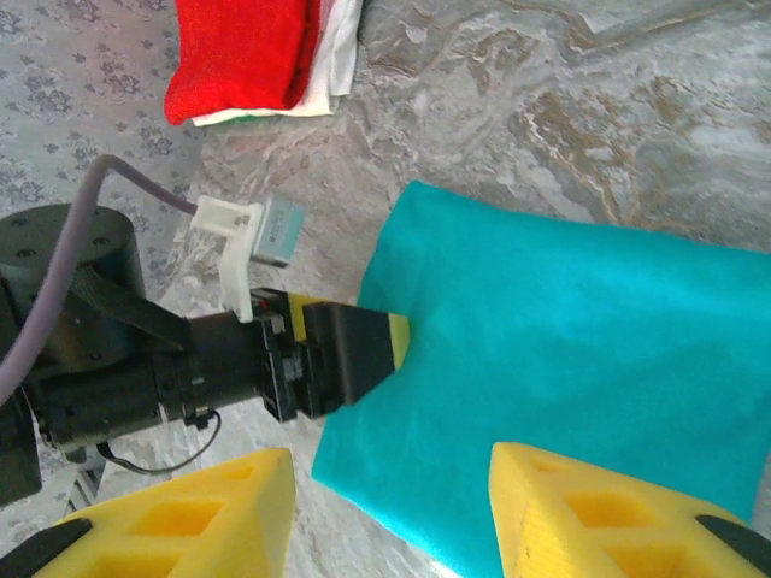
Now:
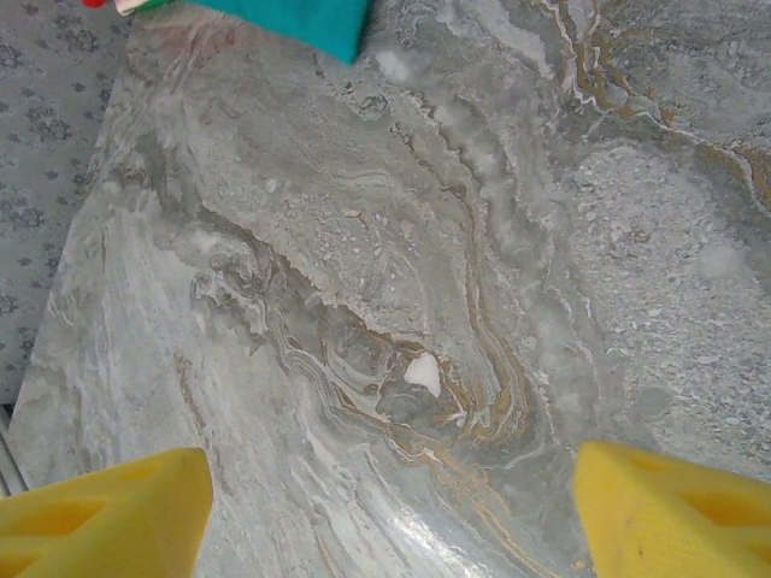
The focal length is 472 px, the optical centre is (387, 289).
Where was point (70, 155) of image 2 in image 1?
[147, 244]
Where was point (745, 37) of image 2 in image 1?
[756, 242]
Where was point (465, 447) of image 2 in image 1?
hidden
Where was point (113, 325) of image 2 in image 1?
hidden
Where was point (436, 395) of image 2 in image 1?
hidden
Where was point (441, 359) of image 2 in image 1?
hidden
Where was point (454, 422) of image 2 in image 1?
hidden
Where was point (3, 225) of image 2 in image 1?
hidden
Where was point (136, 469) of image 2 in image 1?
on the gripper
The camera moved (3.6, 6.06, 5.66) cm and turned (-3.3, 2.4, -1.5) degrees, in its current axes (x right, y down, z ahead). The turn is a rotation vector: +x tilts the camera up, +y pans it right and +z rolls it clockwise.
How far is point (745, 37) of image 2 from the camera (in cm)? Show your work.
In image 1: (756, 242)
Lens distortion: small
Without the rotation = (756, 242) rotated by (3.3, -2.4, 1.5) degrees = (729, 225)
Parallax in y = 225 − 37 = 188 px
Pixels from centre = 225 − 289 = -64 px
Depth = (focal length × move down − pixels from centre × move ahead) / parallax = (472 × 6.06 − (-64) × 5.66) / 188 = (2860.32 − (-362.24)) / 188 = 3222.56 / 188 = 17.1 cm
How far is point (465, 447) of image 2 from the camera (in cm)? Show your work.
In image 1: hidden, so can't triangulate
Estimated depth ≈ 20.7 cm
